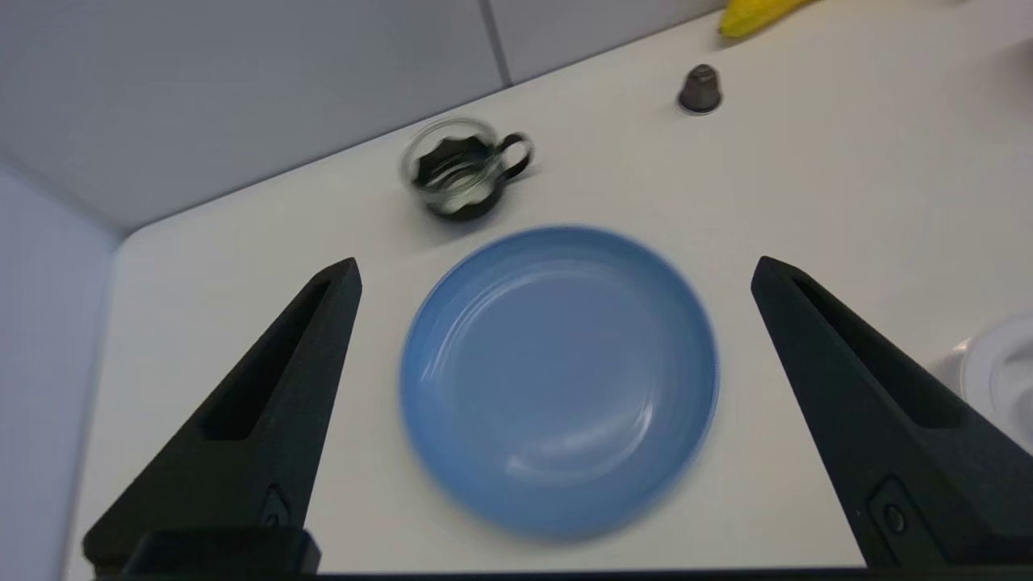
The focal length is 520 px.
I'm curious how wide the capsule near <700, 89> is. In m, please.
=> 0.035
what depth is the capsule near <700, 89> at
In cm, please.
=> 40.8
